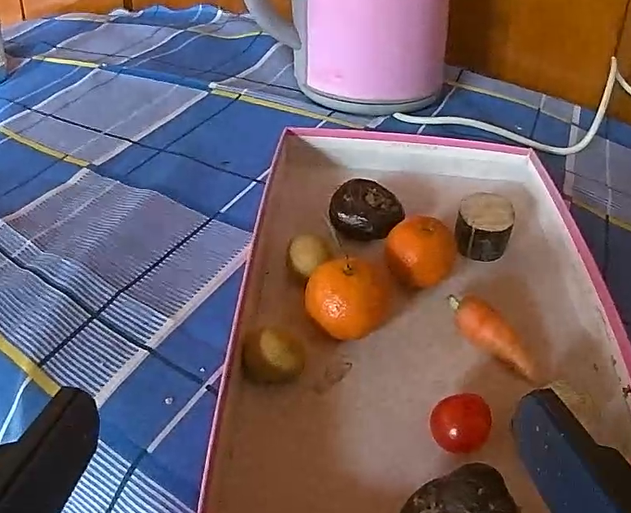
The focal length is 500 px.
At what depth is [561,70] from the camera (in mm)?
487

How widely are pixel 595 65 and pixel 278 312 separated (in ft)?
1.507

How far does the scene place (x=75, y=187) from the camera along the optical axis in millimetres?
341

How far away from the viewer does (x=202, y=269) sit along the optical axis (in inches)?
10.94

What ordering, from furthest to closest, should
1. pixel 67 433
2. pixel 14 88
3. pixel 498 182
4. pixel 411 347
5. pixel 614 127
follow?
pixel 14 88
pixel 614 127
pixel 498 182
pixel 411 347
pixel 67 433

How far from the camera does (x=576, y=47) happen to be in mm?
464

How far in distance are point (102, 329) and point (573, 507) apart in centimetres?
22.8

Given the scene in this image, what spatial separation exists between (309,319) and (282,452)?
0.241 ft

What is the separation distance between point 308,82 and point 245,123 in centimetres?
7.3

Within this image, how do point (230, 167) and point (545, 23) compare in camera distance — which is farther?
point (545, 23)

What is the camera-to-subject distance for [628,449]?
18.2 centimetres

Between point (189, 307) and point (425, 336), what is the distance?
12.2 cm

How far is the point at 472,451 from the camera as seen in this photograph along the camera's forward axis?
187 mm

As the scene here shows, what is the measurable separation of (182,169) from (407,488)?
272 millimetres

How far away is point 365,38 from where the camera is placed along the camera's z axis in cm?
38.5

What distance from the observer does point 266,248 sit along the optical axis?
276mm

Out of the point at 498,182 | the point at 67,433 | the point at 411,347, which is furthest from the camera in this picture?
the point at 498,182

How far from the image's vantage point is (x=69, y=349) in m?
0.228

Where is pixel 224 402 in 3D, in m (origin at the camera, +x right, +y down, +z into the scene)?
(-0.035, 0.056, 0.185)

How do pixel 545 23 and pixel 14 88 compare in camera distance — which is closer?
pixel 545 23

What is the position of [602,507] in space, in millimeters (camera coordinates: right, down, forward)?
(50, 44, 68)

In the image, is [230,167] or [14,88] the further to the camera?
[14,88]

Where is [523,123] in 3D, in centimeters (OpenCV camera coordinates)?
(19.8, -12.5, 43.4)
